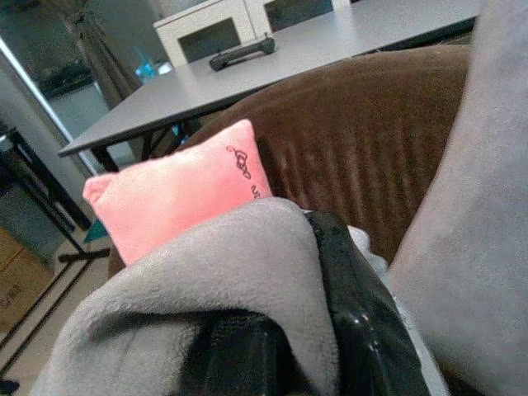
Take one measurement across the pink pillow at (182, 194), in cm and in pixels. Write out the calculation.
True size ≈ 25.3 cm
Opposite edges: (104, 224), (261, 164)
Size in the image = √((261 - 104)² + (224 - 164)²) = 168 px
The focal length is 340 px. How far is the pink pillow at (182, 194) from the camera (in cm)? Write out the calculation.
Distance from the camera = focal length × true size / size in the image = 340 × 25.3 / 168 = 51.2 cm
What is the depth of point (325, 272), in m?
0.07
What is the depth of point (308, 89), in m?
0.60
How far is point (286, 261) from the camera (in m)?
0.06
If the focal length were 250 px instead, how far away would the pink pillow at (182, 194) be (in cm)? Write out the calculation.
Distance from the camera = focal length × true size / size in the image = 250 × 25.3 / 168 = 37.6 cm
